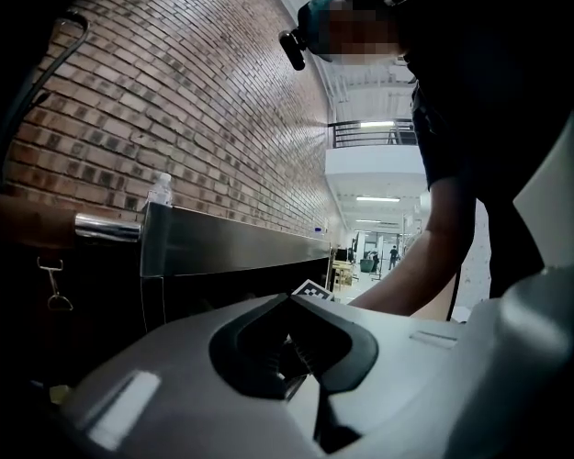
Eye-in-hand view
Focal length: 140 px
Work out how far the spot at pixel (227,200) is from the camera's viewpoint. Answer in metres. Around 0.726 metres.
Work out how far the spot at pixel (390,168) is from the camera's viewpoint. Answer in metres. Around 2.056 metres.
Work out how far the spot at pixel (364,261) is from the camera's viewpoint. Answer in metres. Around 4.629 metres.
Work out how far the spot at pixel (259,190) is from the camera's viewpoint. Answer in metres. Around 0.962 metres.
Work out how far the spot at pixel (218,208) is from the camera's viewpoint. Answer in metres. Around 0.678 metres.
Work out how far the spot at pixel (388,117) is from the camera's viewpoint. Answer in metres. Around 3.002 metres.
